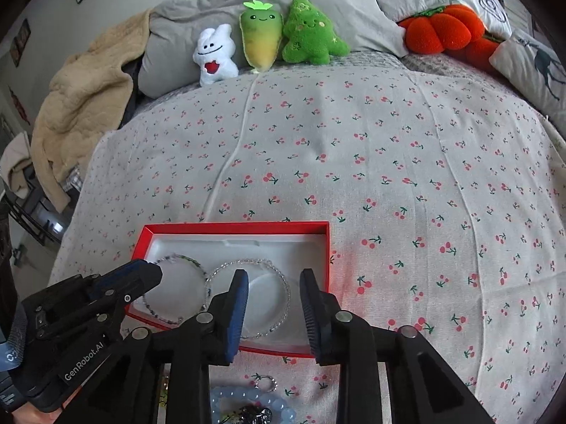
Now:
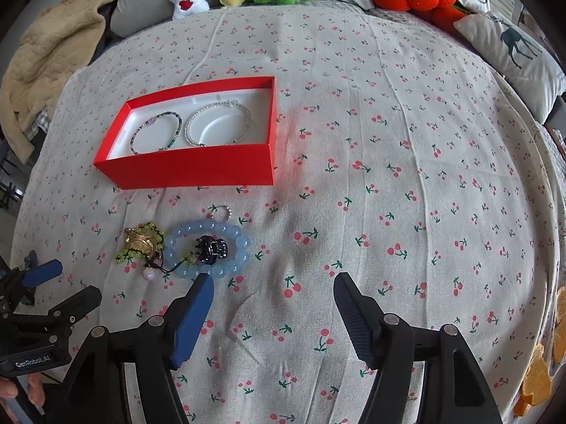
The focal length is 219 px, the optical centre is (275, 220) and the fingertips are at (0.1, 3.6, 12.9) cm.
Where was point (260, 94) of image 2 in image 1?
[310, 243]
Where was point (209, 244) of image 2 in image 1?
[252, 417]
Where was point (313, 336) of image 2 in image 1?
out of view
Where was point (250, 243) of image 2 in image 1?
[296, 415]
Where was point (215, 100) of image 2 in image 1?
[252, 246]
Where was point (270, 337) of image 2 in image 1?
out of view
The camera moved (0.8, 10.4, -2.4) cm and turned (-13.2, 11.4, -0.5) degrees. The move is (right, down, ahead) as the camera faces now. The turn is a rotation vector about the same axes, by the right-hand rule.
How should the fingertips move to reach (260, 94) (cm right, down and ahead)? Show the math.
Match in image 1: (310, 243)
Lens distortion: too large to triangulate
Depth ~ 19.0 cm
Right of the camera ~ -1.5 cm
Down from the camera ~ -12.4 cm
Offset = (right, down, depth) - fingertips = (-1.5, -12.4, 19.0) - (0.1, 3.6, 12.9) = (-1.6, -16.0, 6.1) cm
Between the fingers? no
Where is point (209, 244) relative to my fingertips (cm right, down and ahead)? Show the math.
Match in image 1: (252, 417)
Lens distortion: too large to triangulate
Depth ~ 17.0 cm
Right of the camera ~ -5.4 cm
Down from the camera ~ 1.9 cm
Offset = (right, down, depth) - fingertips = (-5.4, 1.9, 17.0) - (0.1, 3.6, 12.9) = (-5.5, -1.7, 4.1) cm
Between the fingers? no
